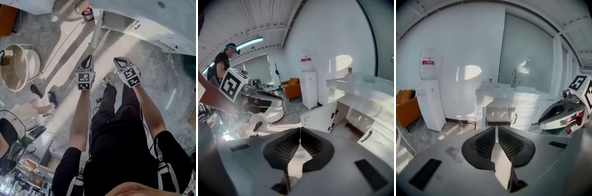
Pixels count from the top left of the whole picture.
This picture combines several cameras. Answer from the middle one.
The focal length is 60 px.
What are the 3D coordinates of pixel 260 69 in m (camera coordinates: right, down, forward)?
(-2.366, -1.869, 3.350)

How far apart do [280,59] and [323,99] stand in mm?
3706

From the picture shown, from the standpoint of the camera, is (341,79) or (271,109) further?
(271,109)

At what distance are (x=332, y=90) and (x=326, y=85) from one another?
0.190ft

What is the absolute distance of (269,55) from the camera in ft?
10.43

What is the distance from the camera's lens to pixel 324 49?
2.399 feet

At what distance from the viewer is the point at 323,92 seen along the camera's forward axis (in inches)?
44.11

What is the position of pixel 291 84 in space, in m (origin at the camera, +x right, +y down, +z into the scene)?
(-0.190, -0.515, 2.234)

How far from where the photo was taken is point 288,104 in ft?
5.92

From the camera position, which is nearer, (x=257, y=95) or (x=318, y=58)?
(x=257, y=95)

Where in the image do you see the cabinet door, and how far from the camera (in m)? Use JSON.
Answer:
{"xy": [318, 114], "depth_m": 0.341}

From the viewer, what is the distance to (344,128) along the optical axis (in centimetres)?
53.5

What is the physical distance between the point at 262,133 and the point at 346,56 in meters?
1.80

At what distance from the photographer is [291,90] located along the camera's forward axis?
1780mm

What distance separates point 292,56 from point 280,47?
6.850ft

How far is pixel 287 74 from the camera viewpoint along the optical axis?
3.68m

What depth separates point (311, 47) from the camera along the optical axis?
0.98 m

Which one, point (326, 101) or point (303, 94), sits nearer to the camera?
point (326, 101)
